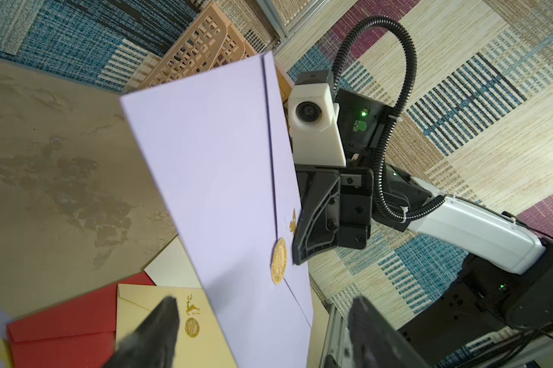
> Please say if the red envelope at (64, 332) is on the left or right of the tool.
Left
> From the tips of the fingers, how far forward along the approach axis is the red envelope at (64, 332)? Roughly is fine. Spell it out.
Ninety millimetres
